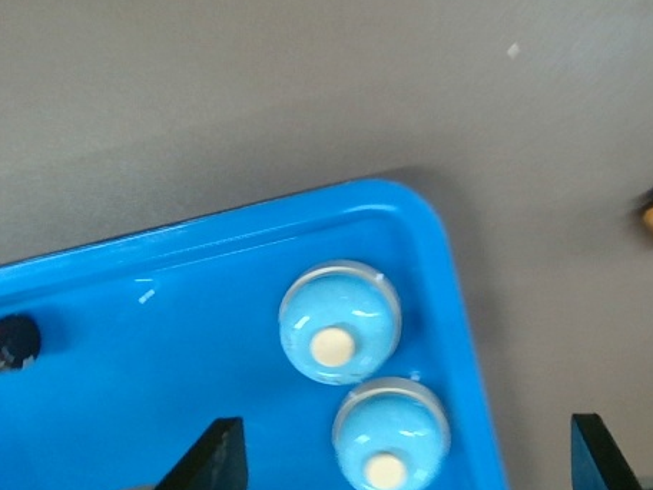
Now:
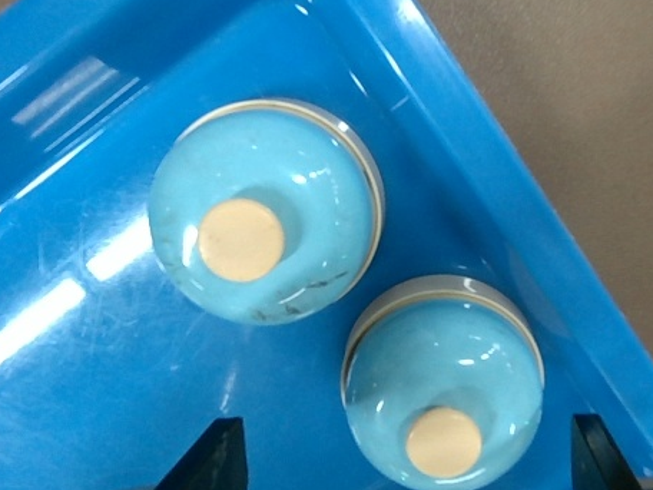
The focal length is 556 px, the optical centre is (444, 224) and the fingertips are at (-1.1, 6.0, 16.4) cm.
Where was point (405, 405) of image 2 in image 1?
[371, 447]
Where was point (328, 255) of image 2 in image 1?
[366, 363]
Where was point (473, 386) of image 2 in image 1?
[408, 447]
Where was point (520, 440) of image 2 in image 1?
[423, 482]
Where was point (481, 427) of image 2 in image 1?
[406, 470]
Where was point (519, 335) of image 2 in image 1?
[438, 428]
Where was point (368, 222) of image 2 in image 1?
[389, 349]
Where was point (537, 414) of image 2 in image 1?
[437, 471]
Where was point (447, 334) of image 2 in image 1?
[403, 416]
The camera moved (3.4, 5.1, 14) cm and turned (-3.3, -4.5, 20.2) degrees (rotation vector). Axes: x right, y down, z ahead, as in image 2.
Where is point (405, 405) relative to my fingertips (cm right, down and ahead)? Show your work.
Same point in image 1: (371, 447)
Lens distortion: small
With the camera's turn undone = (371, 447) rotated by (3.3, 4.5, -20.2) degrees = (489, 414)
Parallax in x = 489 - 405 = 84 px
Pixels from centre = 489 - 444 = 45 px
Depth = (focal length × move right - pixels from centre × move ahead) / parallax = (556 × 3.4 - 45 × 14) / 84 = (1890.4 - 630) / 84 = 1260.4 / 84 = 15.0 cm
Right of the camera = (x - centre x) × depth / focal length = (405 - 444) × 15.0 / 556 = -1.1 cm
Down from the camera = (y - centre y) × depth / focal length = (405 - 224) × 15.0 / 556 = 4.9 cm
Offset = (right, down, depth) - fingertips = (-1.1, 4.9, 15.0) - (-1.1, 6.0, 16.4) = (0.0, -1.1, -1.4) cm
Between the fingers? maybe
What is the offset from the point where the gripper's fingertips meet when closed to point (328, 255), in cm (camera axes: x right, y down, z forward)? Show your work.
Same point in image 1: (366, 363)
Lens distortion: small
With the camera's turn undone = (366, 363) rotated by (3.3, 4.5, -20.2) degrees = (456, 340)
Parallax in x = 456 - 328 = 128 px
Pixels from centre = 456 - 444 = 12 px
Depth = (focal length × move right - pixels from centre × move ahead) / parallax = (556 × 3.4 - 12 × 14) / 128 = (1890.4 - 168) / 128 = 1722.4 / 128 = 13.5 cm
Right of the camera = (x - centre x) × depth / focal length = (328 - 444) × 13.5 / 556 = -2.8 cm
Down from the camera = (y - centre y) × depth / focal length = (255 - 224) × 13.5 / 556 = 0.8 cm
Offset = (right, down, depth) - fingertips = (-2.8, 0.8, 13.5) - (-1.1, 6.0, 16.4) = (-1.7, -5.2, -2.9) cm
Between the fingers? no
